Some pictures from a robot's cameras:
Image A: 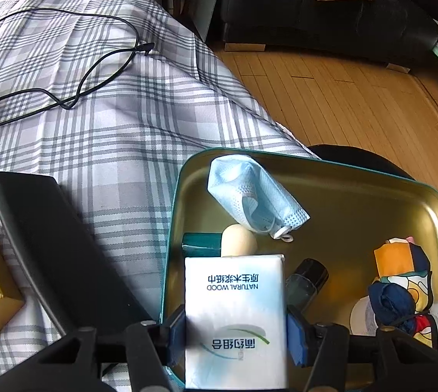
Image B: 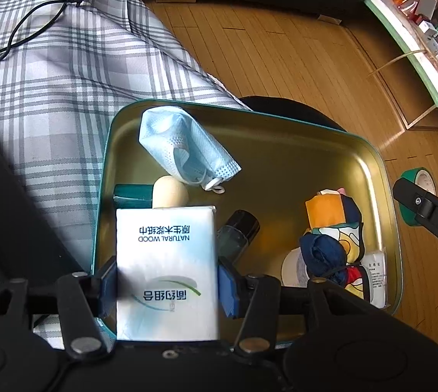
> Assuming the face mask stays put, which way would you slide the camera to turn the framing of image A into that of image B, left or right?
right
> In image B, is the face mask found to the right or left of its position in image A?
left
